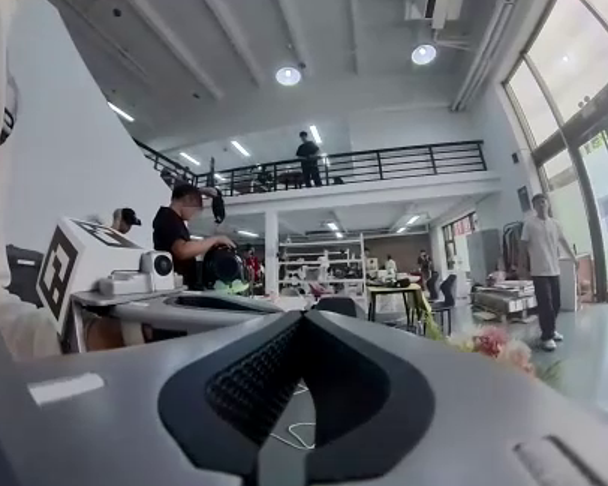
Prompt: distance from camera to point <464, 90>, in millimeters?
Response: 3591mm

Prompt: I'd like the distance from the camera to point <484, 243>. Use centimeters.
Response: 421.5cm

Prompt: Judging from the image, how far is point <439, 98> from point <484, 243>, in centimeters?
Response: 361.6cm

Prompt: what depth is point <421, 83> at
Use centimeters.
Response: 438.4cm

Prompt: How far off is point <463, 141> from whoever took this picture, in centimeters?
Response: 421.3cm

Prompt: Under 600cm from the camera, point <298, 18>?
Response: yes

